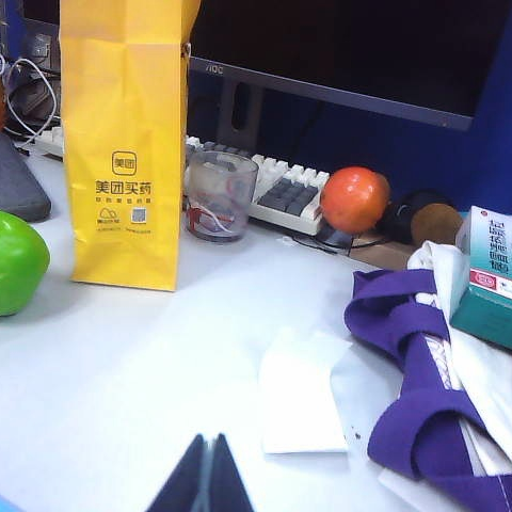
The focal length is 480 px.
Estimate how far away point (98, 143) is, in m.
0.385
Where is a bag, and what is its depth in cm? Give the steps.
Position in the image: (124, 47)
Endpoints: (64, 141), (182, 145)
Apparent size = √((182 − 64)² + (145 − 141)²) = 118 px
Real size ≈ 9.2 cm
Depth = focal length × real size / apparent size = 480 × 9.2 / 118 = 37.4 cm
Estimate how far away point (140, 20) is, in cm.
35.0
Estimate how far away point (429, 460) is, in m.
0.291
